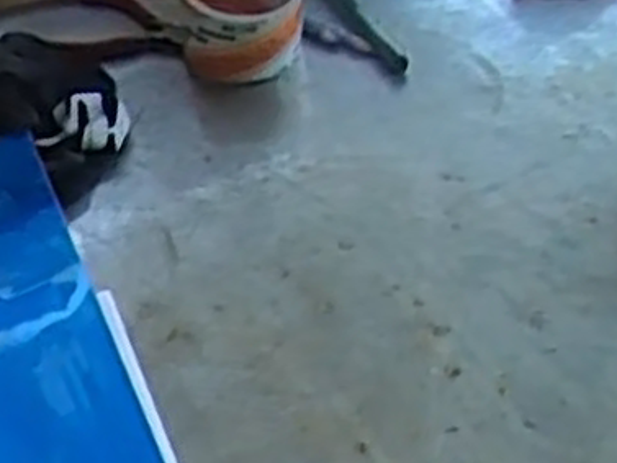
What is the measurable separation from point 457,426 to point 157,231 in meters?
0.233

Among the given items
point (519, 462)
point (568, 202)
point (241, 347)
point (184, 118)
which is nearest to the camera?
point (519, 462)

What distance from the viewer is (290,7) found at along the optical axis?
0.795 meters

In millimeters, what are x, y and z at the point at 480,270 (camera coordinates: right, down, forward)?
(99, 23, 669)

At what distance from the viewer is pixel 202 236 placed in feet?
2.329

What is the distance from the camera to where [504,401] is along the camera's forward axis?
1.948 ft

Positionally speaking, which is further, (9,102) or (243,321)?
(9,102)

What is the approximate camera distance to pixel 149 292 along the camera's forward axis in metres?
0.671

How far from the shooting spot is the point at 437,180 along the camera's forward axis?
736mm

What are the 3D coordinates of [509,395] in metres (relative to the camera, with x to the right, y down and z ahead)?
(0.104, 0.084, 0.596)

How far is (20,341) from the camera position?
682mm

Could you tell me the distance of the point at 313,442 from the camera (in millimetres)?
580

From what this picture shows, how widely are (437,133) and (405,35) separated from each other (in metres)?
0.102

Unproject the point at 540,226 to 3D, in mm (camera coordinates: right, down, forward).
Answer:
(139, -3, 691)

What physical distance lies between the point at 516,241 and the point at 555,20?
234 mm

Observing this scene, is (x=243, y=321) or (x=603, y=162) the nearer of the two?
(x=243, y=321)

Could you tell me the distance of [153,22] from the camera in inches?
34.14

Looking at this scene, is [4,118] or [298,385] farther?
[4,118]

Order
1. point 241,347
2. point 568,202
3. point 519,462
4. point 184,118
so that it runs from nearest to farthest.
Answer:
1. point 519,462
2. point 241,347
3. point 568,202
4. point 184,118

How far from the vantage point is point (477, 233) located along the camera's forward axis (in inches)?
27.37

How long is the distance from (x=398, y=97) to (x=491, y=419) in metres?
0.286

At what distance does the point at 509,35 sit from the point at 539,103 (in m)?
0.071

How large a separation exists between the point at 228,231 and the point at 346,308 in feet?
0.323
